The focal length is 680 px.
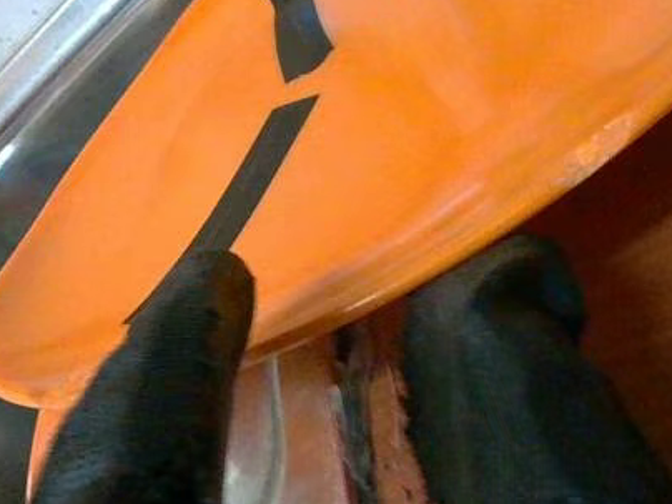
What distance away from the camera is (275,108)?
7.74 inches

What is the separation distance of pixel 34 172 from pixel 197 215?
387mm

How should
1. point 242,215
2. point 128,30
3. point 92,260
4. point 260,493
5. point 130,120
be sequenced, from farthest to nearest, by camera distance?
point 128,30, point 130,120, point 92,260, point 242,215, point 260,493

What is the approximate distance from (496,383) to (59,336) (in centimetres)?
15.6

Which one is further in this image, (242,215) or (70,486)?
(242,215)

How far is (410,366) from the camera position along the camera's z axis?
8.5 cm

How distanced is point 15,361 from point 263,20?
0.493 feet

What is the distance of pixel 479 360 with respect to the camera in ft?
0.239

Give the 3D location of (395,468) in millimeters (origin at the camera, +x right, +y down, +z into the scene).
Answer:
(10, 39, 127)

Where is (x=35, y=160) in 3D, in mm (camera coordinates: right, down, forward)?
(-238, -72, 507)

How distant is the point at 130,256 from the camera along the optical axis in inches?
8.06

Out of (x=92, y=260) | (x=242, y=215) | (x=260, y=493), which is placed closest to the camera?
(x=260, y=493)

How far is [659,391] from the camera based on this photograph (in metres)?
0.105

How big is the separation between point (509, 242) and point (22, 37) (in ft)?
1.854

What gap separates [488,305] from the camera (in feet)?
0.257

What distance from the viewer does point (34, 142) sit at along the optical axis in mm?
500

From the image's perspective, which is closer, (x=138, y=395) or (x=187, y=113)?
(x=138, y=395)

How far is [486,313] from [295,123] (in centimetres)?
11.6

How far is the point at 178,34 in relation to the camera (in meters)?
0.282

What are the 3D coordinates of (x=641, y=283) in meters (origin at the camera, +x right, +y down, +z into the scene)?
(0.048, 0.005, 0.112)

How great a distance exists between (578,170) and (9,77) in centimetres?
56.4

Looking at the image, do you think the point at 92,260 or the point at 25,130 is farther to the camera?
the point at 25,130

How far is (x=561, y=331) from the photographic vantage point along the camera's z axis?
0.078 m
